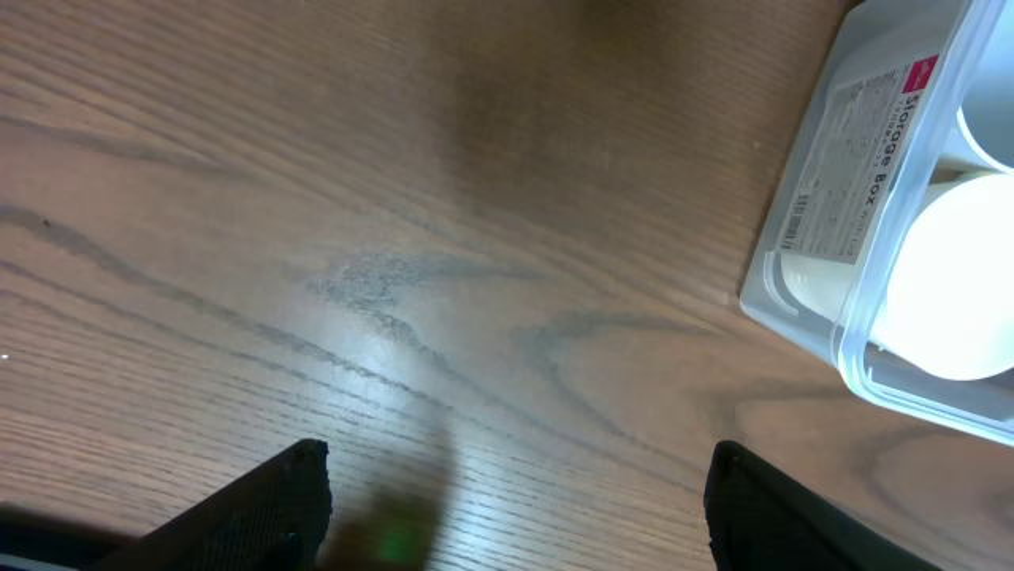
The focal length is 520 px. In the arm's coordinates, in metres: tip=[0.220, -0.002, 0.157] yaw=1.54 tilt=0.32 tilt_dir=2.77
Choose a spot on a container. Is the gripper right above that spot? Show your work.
Container: pixel (913, 45)
Going straight down, the gripper lands at: (478, 304)
Error right in the image ~ 0.163 m
Error up in the image ~ 0.111 m
Image right, in the arm's axes = (cos(yaw), sin(yaw)) = (cos(1.54), sin(1.54)) = (0.031, 1.000)
Image up, in the arm's axes = (-sin(yaw), cos(yaw)) = (-1.000, 0.031)
Move = error right * image right + error up * image up = 0.163 * (0.031, 1.000) + 0.111 * (-1.000, 0.031) = (-0.106, 0.166) m
New position = tip + move = (0.220, -0.002) + (-0.106, 0.166) = (0.114, 0.164) m
Length of the move = sqrt((-0.106)**2 + 0.166**2) = 0.197 m
Lined up (within 0.02 m)? 0.197 >= 0.02, so no
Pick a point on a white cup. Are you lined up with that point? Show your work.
White cup: pixel (945, 316)
Going straight down, the gripper lands at: (478, 304)
Error right in the image ~ 0.172 m
Error up in the image ~ 0.010 m, ignoring height (the point only appears below the landing spot because of the viewpoint)
Image right, in the arm's axes = (cos(yaw), sin(yaw)) = (cos(1.54), sin(1.54)) = (0.031, 1.000)
Image up, in the arm's axes = (-sin(yaw), cos(yaw)) = (-1.000, 0.031)
Move = error right * image right + error up * image up = 0.172 * (0.031, 1.000) + 0.010 * (-1.000, 0.031) = (-0.005, 0.172) m
New position = tip + move = (0.220, -0.002) + (-0.005, 0.172) = (0.215, 0.170) m
Length of the move = sqrt((-0.005)**2 + 0.172**2) = 0.172 m
Lined up (within 0.02 m)? 0.172 >= 0.02, so no
